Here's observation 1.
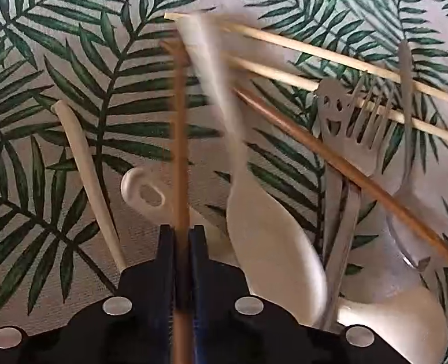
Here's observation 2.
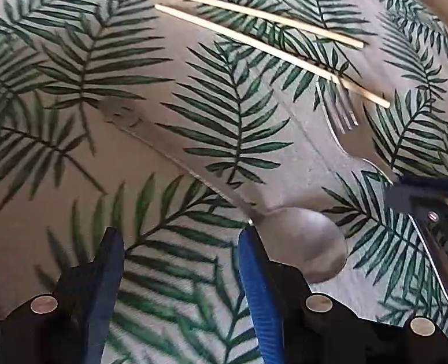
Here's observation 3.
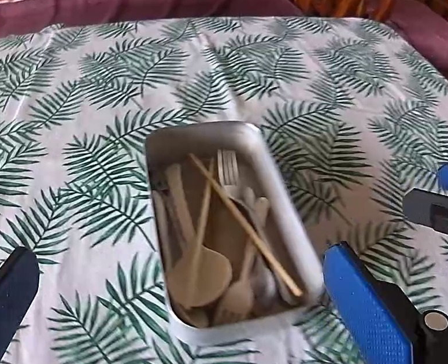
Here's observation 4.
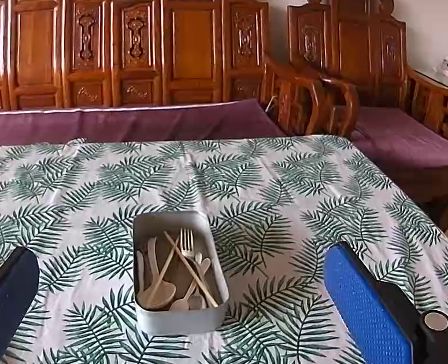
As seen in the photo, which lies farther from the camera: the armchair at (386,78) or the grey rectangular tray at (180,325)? the armchair
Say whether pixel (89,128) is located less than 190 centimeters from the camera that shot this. yes
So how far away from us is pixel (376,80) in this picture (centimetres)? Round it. 167 centimeters
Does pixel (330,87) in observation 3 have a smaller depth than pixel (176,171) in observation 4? yes
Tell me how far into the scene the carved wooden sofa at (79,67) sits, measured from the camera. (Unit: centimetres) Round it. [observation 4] 139 centimeters
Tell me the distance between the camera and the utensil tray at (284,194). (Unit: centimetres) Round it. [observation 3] 32 centimeters
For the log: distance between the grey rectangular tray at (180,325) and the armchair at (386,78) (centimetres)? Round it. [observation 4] 169 centimeters
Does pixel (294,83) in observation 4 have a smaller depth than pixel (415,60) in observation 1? no
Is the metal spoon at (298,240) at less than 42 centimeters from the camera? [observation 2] yes
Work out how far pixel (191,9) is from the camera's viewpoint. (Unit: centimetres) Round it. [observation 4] 141 centimeters
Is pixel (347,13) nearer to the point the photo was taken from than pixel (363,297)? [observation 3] no
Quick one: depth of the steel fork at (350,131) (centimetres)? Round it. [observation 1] 18 centimeters
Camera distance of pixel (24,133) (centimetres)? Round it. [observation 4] 116 centimeters
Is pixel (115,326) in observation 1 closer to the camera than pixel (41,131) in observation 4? yes
